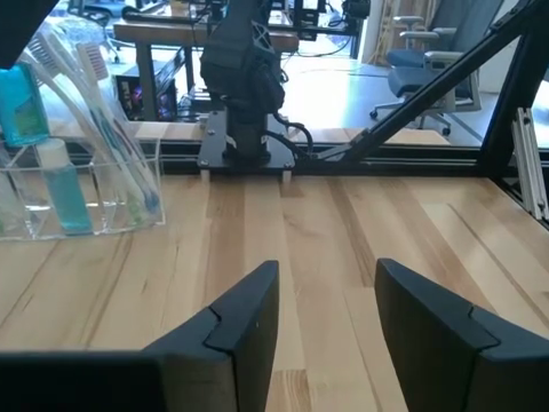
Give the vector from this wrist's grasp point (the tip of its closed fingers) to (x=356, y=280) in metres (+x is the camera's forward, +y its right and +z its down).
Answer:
(0.235, 0.060, 0.050)

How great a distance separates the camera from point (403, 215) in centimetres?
44.1

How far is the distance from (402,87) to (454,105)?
12.87 inches

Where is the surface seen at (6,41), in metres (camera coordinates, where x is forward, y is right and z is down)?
(0.283, -0.196, -0.120)

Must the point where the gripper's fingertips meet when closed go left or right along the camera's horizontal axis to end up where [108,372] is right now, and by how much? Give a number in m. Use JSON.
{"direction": "left", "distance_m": 0.033}

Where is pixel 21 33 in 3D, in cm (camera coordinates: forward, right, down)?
(28.2, -18.5, -12.6)

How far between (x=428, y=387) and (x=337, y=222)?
355 mm

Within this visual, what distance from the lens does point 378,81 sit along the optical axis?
4029mm

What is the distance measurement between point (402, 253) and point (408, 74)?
2.255 m

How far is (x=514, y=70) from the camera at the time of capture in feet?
1.506

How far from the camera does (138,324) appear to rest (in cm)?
29.6

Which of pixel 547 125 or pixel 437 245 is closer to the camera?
pixel 437 245

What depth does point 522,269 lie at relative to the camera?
0.364 metres

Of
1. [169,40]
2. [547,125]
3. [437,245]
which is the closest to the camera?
[437,245]

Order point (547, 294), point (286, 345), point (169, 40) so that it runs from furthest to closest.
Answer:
point (169, 40) → point (547, 294) → point (286, 345)

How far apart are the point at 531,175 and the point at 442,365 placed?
508mm

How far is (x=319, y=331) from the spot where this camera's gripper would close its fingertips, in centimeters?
20.3

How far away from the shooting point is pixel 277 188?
1.581 ft

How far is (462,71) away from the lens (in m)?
0.448

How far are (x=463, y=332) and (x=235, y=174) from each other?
0.446 metres

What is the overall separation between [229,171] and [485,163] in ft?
1.220

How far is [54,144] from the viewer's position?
34.2 centimetres

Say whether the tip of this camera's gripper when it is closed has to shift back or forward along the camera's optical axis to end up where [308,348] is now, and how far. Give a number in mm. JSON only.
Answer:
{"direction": "forward", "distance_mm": 172}

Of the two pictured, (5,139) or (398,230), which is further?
(398,230)

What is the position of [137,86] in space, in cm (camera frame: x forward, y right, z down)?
(211.7, -76.0, -66.7)

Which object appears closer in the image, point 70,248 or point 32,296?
point 32,296

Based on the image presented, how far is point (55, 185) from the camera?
35.7 centimetres
